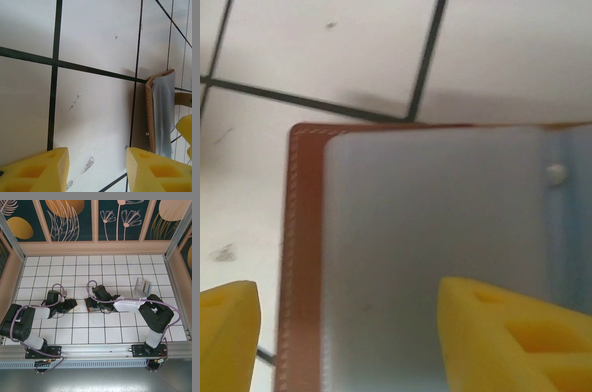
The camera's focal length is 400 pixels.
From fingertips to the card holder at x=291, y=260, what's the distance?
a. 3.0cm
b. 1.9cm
a

